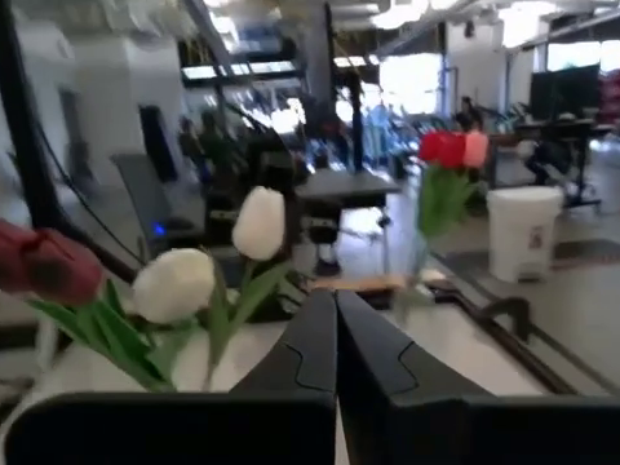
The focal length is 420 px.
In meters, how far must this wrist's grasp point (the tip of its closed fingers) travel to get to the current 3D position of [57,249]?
0.16

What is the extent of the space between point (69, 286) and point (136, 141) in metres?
5.51

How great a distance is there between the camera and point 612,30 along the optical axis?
14.487 ft

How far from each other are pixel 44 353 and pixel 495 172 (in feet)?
14.78

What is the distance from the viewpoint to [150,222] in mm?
1487

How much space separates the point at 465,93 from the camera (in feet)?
16.34

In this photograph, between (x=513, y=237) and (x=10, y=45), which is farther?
(x=513, y=237)

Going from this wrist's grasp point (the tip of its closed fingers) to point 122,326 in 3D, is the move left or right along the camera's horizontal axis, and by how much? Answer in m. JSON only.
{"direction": "left", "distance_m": 0.114}

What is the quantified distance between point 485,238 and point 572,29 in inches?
105.68

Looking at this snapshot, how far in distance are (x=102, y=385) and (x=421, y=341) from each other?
0.50 metres

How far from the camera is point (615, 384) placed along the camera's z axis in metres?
1.80

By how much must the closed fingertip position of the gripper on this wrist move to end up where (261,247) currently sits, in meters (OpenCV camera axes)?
(-0.039, -0.009, 0.173)

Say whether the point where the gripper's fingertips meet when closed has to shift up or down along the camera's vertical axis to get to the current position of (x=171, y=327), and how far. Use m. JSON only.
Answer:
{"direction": "down", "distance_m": 0.032}

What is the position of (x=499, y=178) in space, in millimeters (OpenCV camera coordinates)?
(1945, -552, 4420)

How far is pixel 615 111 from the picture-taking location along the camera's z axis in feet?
14.32

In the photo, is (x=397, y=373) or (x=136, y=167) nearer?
(x=397, y=373)

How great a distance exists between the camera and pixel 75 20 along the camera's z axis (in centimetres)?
475.1

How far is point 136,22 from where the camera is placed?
489.4cm

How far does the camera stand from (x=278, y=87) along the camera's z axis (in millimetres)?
4992

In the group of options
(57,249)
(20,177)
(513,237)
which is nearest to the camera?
(57,249)

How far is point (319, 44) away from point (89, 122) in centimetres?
293.0

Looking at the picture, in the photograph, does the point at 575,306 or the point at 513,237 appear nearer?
the point at 575,306

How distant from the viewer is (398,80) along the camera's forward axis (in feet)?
16.74

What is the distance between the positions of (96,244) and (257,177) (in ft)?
1.17

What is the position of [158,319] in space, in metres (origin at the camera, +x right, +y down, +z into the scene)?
(-0.077, 0.044, 0.212)

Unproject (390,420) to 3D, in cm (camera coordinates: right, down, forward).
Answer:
(1.2, 2.8, 6.2)

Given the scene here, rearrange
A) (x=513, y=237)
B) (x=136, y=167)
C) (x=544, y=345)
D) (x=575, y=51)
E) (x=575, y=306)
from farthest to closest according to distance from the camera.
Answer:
(x=575, y=51), (x=513, y=237), (x=575, y=306), (x=544, y=345), (x=136, y=167)
